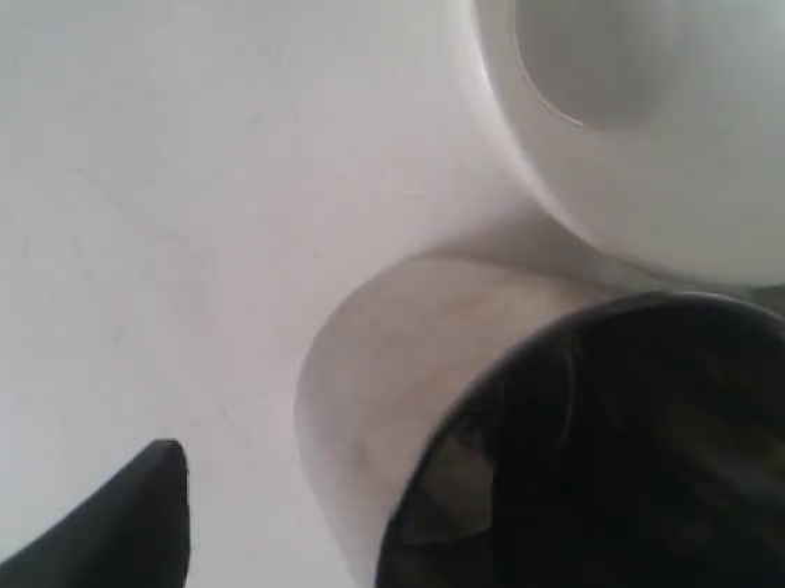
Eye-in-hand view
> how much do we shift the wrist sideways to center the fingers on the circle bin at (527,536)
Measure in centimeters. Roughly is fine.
3 right
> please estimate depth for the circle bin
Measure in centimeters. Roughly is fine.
10
